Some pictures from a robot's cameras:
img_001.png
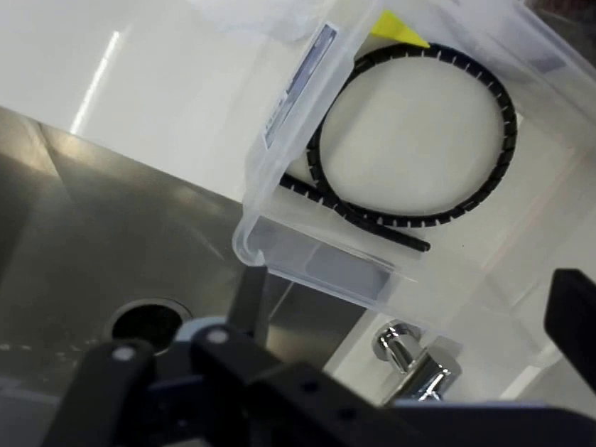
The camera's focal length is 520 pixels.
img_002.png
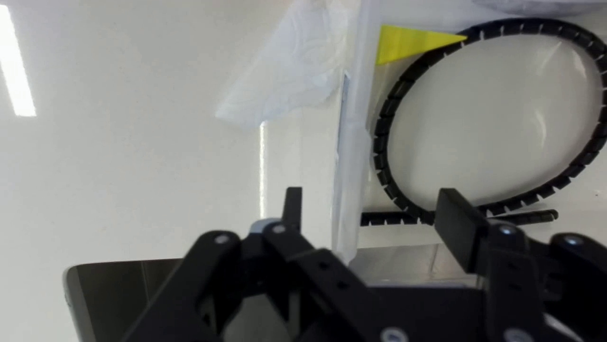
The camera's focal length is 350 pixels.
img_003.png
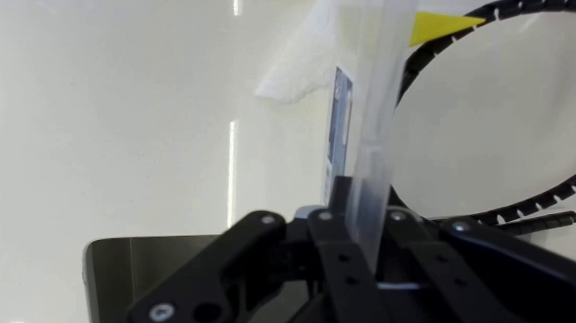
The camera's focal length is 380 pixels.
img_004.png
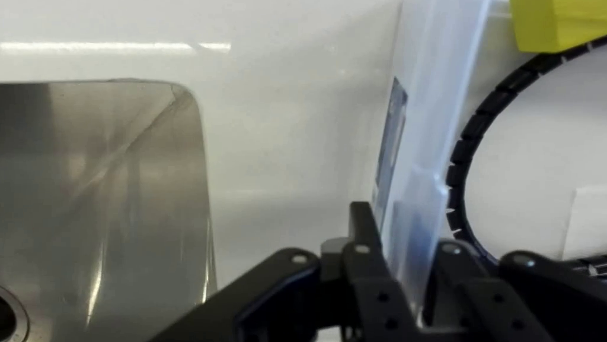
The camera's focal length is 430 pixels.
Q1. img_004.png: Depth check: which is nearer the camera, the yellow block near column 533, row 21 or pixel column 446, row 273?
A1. pixel column 446, row 273

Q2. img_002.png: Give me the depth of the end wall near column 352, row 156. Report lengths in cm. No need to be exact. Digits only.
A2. 26

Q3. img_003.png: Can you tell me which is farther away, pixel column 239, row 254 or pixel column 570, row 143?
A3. pixel column 570, row 143

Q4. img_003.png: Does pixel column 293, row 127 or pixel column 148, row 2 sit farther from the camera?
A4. pixel column 293, row 127

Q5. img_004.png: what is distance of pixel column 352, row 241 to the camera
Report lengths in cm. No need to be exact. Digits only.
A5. 13

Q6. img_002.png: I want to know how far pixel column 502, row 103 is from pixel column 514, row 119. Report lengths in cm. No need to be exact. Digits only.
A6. 2

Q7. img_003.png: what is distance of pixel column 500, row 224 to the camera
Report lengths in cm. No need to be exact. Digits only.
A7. 34

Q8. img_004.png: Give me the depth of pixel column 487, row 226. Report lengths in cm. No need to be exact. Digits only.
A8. 25

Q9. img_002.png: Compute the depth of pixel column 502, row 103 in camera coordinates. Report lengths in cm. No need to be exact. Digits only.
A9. 26

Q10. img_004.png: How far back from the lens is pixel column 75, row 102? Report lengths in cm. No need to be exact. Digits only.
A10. 20

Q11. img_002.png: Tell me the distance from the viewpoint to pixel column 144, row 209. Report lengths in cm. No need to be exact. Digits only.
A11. 25

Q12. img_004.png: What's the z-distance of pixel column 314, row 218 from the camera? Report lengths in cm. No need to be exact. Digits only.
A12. 24

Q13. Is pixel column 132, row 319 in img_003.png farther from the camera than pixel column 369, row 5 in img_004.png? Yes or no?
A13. no

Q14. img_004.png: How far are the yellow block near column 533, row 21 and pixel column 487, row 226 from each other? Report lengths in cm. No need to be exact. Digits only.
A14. 12

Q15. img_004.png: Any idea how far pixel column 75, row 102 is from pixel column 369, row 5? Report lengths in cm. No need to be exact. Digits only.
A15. 14

